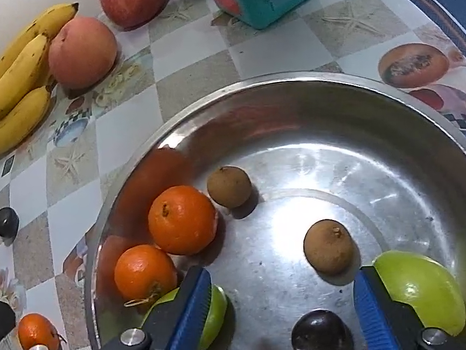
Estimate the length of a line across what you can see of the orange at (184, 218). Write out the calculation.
Physical size ≈ 3.9 cm
Edge pixels: (158, 245), (207, 196)
Size in the image = √((207 − 158)² + (245 − 196)²) = 69 px
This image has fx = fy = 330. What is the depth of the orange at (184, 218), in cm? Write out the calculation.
Depth = focal length × physical size ÷ size in the image = 330 × 3.9 ÷ 69 = 18.7 cm
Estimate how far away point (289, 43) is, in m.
0.240
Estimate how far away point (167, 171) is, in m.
0.200
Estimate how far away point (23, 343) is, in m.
0.168
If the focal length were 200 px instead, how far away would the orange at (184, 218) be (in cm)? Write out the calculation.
Depth = focal length × physical size ÷ size in the image = 200 × 3.9 ÷ 69 = 11.3 cm
